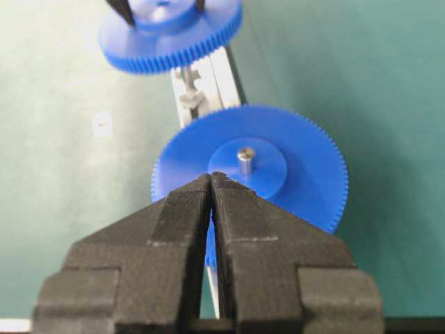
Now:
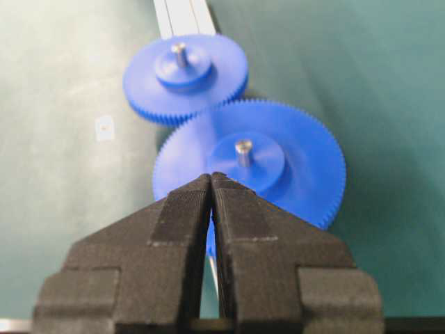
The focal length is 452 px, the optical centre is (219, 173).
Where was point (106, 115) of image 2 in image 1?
[104, 111]
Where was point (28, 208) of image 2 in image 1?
[22, 206]
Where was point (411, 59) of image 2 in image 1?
[417, 62]
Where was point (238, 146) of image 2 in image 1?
[240, 154]
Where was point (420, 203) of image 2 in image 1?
[422, 213]
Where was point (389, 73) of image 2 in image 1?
[394, 76]
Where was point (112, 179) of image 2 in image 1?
[109, 179]
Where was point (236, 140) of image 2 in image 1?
[237, 147]
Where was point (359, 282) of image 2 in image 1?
on the gripper
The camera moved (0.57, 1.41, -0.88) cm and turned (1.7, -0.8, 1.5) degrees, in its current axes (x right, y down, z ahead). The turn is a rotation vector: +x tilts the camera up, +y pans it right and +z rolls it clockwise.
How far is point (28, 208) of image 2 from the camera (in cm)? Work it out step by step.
Match in image 1: (22, 206)
Lens distortion: small
Corrected for the turn = (22, 206) rotated by (-1.7, 0.8, -1.5) degrees = (30, 224)
Parallax in y = 224 − 208 = 16 px
Pixels from centre = 224 − 173 = 51 px
Depth = (focal length × move down − pixels from centre × move ahead) / parallax = (452 × 1.41 − 51 × (-0.88)) / 16 = (637.32 − (-44.88)) / 16 = 682.2 / 16 = 42.6 cm
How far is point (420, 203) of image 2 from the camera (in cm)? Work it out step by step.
Match in image 1: (422, 213)
Lens distortion: small
Corrected for the turn = (422, 213) rotated by (-1.7, 0.8, -1.5) degrees = (431, 221)
Parallax in y = 221 − 203 = 18 px
Pixels from centre = 221 − 173 = 48 px
Depth = (focal length × move down − pixels from centre × move ahead) / parallax = (452 × 1.41 − 48 × (-0.88)) / 18 = (637.32 − (-42.24)) / 18 = 679.56 / 18 = 37.8 cm
